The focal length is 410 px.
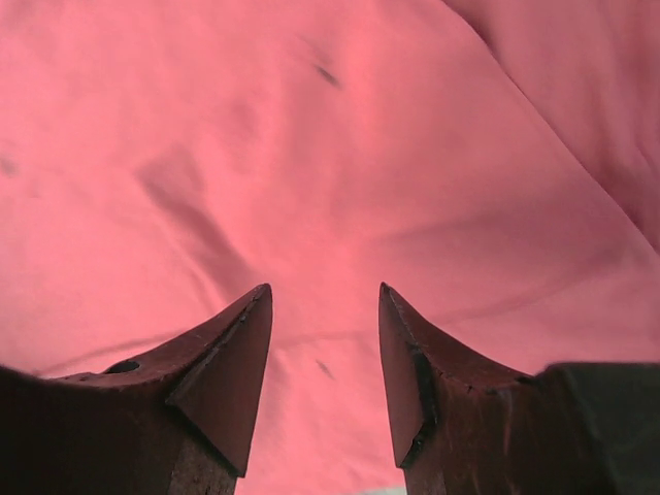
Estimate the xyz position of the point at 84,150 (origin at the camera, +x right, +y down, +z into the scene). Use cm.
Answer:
(-15.1, -5.7, 23.8)

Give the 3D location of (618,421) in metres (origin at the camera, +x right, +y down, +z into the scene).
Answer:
(0.022, 0.014, 0.031)

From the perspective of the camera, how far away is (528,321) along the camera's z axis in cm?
19.3

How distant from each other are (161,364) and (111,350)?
0.238 metres

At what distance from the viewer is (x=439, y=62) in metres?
0.174

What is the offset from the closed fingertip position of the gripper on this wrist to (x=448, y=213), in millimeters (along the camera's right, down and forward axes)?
(57, -33, 41)

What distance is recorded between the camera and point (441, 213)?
0.191 m

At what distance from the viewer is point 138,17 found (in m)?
0.206

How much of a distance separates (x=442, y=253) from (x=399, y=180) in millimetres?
41

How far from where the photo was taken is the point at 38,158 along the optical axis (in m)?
0.249

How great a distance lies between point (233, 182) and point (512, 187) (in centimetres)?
13.8

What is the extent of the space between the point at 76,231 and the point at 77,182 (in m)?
0.033

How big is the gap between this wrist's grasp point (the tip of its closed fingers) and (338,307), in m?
0.072

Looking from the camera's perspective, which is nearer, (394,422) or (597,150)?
(394,422)

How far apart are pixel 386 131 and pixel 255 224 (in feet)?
0.279

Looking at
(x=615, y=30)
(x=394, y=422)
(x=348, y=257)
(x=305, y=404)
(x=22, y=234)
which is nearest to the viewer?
(x=394, y=422)

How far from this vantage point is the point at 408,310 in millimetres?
117

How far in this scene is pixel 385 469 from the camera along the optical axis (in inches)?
9.43

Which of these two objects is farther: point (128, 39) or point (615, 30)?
point (128, 39)

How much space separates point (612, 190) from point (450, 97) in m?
0.078

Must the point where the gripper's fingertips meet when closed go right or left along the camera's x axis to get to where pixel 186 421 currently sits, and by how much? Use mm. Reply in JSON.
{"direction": "left", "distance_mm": 21}

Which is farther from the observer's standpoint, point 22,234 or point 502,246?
point 22,234

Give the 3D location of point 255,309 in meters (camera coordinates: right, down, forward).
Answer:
(-0.025, 0.019, 0.120)

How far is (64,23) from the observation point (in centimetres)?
21.9

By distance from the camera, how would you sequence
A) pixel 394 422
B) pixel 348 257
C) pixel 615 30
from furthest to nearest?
pixel 348 257 > pixel 615 30 > pixel 394 422

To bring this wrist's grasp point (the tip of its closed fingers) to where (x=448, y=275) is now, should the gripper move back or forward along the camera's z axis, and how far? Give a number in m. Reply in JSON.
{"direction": "forward", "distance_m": 0.049}

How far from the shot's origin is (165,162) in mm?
225
